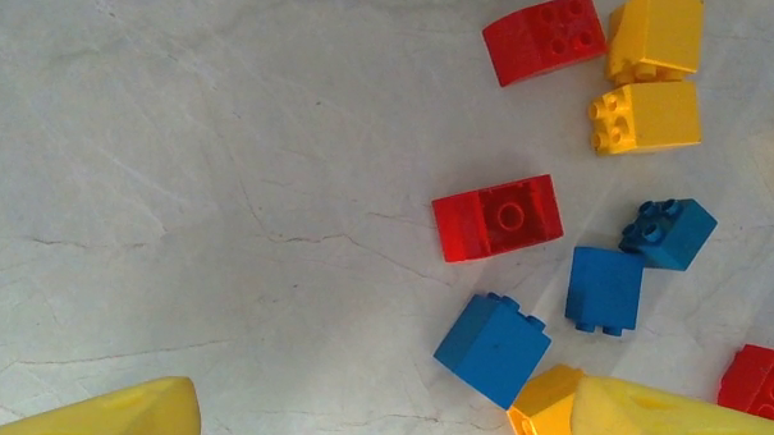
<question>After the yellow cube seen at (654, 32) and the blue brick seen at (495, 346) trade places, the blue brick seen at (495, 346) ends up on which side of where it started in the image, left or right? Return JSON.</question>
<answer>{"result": "right"}</answer>
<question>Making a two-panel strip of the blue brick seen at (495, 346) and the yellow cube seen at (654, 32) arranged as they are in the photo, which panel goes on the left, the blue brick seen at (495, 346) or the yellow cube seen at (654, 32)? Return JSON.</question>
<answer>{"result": "the blue brick"}</answer>
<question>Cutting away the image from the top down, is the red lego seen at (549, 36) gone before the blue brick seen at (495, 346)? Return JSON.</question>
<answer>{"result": "yes"}</answer>
